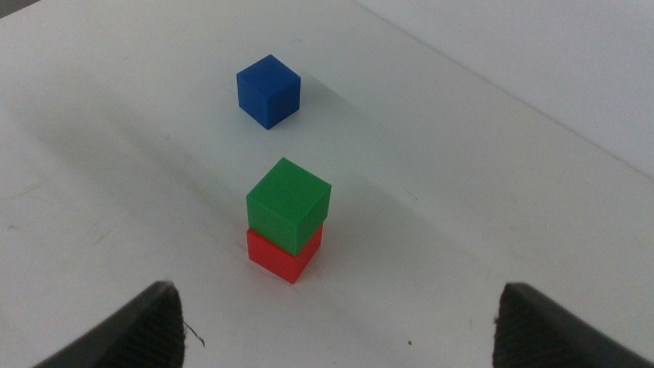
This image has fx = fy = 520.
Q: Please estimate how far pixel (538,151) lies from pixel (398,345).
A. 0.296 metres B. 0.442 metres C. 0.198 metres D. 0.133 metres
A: A
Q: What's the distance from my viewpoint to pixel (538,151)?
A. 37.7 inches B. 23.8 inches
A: B
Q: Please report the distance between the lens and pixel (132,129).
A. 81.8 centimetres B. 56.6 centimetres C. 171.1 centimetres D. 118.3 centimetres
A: B
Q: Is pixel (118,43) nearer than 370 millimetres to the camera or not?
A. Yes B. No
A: B
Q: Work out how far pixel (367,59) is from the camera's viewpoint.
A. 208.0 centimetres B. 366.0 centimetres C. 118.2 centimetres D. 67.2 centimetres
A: D
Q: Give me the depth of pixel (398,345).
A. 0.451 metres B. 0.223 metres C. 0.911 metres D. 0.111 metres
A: A
